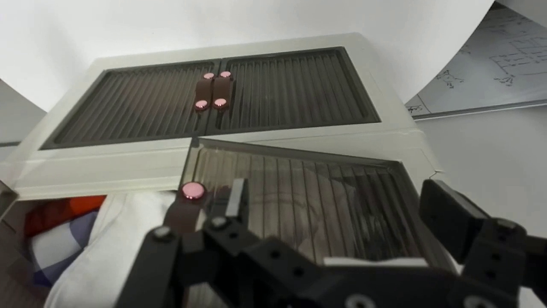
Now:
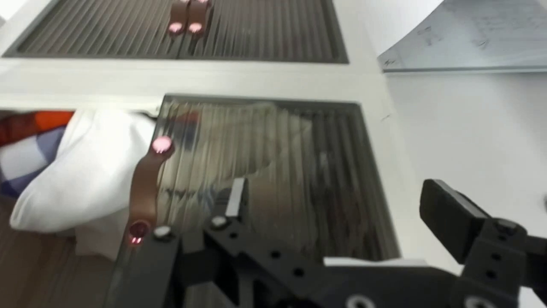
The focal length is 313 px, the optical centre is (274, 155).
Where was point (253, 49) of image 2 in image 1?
[278, 115]
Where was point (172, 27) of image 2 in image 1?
[197, 104]
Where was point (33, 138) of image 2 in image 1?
[67, 225]
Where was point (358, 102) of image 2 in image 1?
[399, 160]
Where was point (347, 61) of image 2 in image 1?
[378, 119]
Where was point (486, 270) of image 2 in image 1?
on the gripper
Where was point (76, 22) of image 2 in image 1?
[109, 108]
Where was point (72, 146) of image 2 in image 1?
[105, 230]
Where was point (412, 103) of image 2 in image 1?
[444, 147]
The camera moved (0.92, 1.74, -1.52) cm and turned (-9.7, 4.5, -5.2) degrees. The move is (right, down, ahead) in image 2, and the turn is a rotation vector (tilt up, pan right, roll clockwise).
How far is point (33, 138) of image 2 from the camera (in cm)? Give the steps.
Same point in image 1: (67, 225)
Lens distortion: small
With the camera's turn undone = (67, 225) rotated by (9.7, -4.5, 5.2) degrees = (31, 153)
Parallax in y = 153 − 138 = 15 px
Pixels from centre = 153 − 155 = -2 px
Depth = (focal length × move down − pixels from centre × move ahead) / parallax = (313 × 1.74 − (-2) × (-1.52)) / 15 = (544.62 − 3.04) / 15 = 541.58 / 15 = 36.1 cm
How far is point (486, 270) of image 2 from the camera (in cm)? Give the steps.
Same point in image 1: it moves with the camera, so can't triangulate
Depth ≈ 8.5 cm
